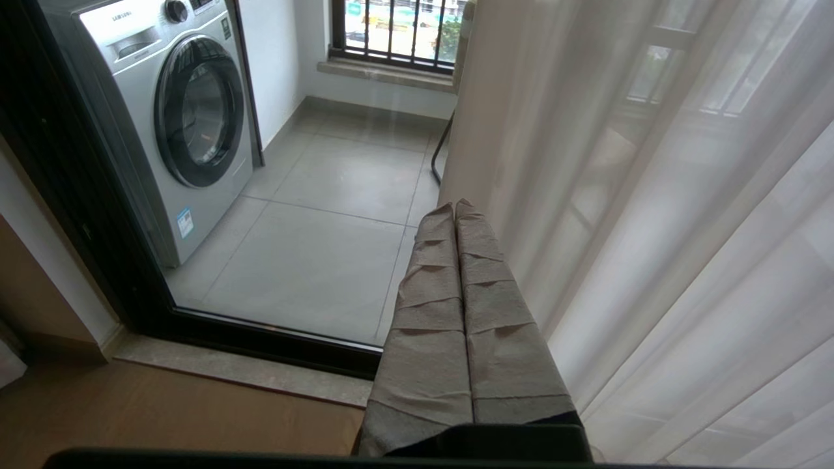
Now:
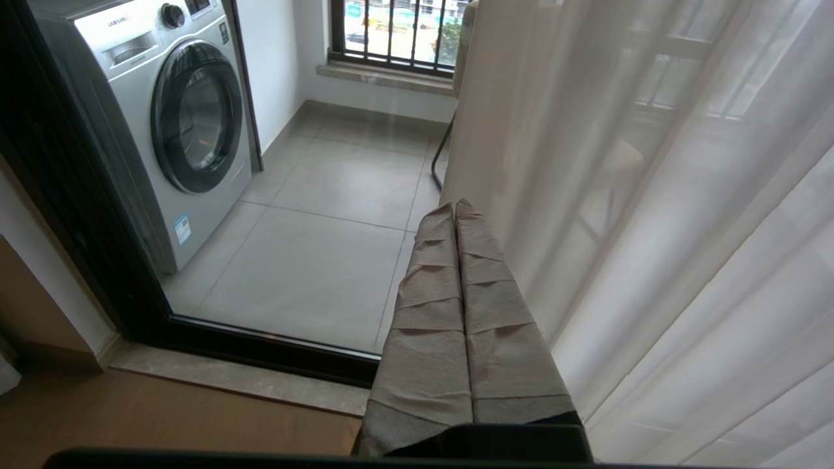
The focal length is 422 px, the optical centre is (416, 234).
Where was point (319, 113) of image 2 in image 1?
[320, 109]
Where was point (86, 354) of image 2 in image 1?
[91, 344]
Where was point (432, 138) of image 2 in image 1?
[432, 134]
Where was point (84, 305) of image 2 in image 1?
[88, 296]
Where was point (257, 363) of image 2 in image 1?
[258, 354]
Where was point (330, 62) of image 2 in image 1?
[330, 59]
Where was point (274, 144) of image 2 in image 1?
[275, 140]
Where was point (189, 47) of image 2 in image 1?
[191, 42]
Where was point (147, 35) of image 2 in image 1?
[151, 30]
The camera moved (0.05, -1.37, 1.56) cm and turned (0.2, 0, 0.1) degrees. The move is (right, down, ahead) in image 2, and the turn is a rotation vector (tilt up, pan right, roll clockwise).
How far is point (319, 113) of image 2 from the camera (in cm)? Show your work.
In image 1: (320, 109)
Lens distortion: small
With the camera's turn undone = (320, 109) rotated by (-0.2, 0, -0.1) degrees = (320, 111)
Shift in y = 111 - 113 = -2 px, too small to triangulate
Depth by eye ≈ 213.5 cm
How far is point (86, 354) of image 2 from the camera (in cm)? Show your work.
In image 1: (91, 344)
Lens distortion: small
With the camera's turn undone = (91, 344) rotated by (-0.2, 0, -0.1) degrees = (91, 346)
Shift in y = 346 - 354 = -8 px, too small to triangulate
Depth by eye ≈ 112.1 cm
